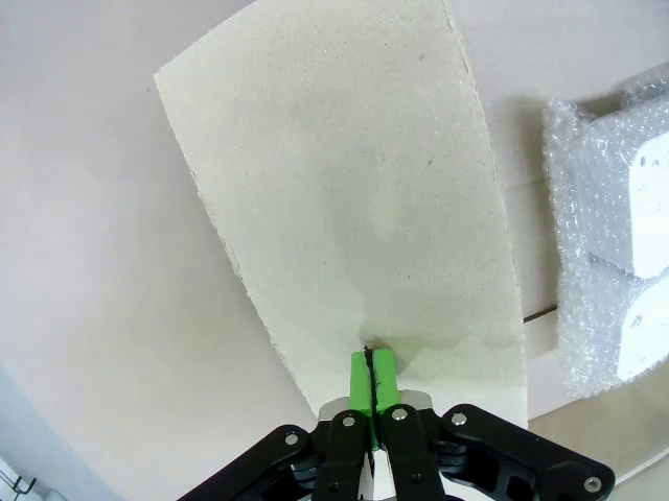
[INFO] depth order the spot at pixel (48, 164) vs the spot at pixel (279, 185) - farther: The spot at pixel (48, 164)
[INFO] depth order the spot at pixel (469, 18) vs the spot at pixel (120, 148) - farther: The spot at pixel (120, 148)
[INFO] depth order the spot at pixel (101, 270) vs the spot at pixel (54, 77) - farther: The spot at pixel (101, 270)
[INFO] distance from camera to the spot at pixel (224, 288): 23.8 centimeters
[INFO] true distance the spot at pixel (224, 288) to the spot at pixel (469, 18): 21.9 centimeters
